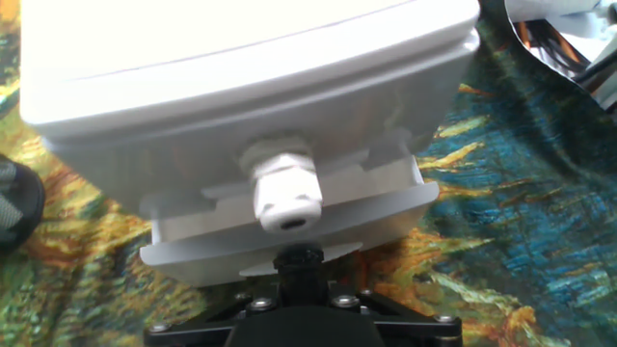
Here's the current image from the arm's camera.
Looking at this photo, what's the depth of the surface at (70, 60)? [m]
0.15 m.

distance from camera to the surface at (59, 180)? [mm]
353 mm.

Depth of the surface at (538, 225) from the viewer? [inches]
13 in.

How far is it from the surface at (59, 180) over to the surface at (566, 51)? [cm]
44 cm.

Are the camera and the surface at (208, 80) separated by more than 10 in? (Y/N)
N.

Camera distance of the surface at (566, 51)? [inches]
15 in.

